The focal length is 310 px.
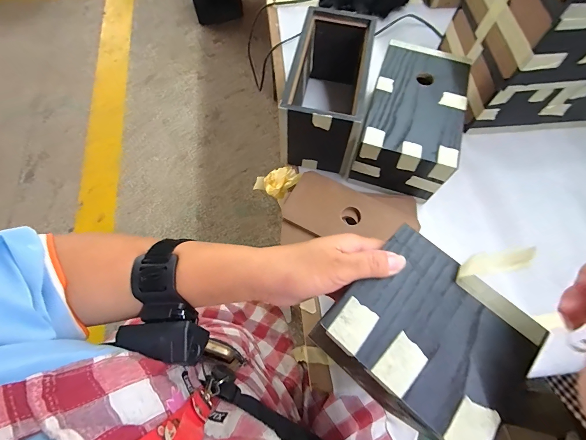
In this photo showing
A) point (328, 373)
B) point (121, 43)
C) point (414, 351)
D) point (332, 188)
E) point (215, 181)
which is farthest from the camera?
point (121, 43)

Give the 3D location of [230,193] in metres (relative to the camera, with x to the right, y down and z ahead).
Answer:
(-0.270, -0.113, 1.334)

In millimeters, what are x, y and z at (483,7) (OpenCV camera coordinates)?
(303, -338, 480)

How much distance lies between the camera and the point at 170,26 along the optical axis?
167.7 centimetres

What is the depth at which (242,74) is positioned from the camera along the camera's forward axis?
152.9cm

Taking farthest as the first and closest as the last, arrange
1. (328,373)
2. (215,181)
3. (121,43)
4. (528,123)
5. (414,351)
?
(121,43)
(215,181)
(528,123)
(328,373)
(414,351)

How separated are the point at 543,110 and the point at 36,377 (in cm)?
71.4

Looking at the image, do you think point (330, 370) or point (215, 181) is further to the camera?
point (215, 181)

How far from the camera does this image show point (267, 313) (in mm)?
562

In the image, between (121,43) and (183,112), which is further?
(121,43)

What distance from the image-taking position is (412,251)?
0.819ft

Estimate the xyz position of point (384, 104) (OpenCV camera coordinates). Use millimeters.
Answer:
(132, -166, 439)

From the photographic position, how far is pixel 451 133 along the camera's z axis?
42.1 cm

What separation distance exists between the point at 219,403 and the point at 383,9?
2.491ft

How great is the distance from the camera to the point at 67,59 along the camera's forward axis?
164.2 cm

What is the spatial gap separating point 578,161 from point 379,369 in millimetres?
577

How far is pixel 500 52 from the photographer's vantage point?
1.483ft

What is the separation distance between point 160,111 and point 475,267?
1.566m

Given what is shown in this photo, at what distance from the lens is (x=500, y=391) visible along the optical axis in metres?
0.214

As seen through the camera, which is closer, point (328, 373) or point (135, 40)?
point (328, 373)

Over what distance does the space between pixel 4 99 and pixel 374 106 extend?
6.629ft

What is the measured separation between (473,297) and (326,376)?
0.804ft

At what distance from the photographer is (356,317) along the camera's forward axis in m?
0.230
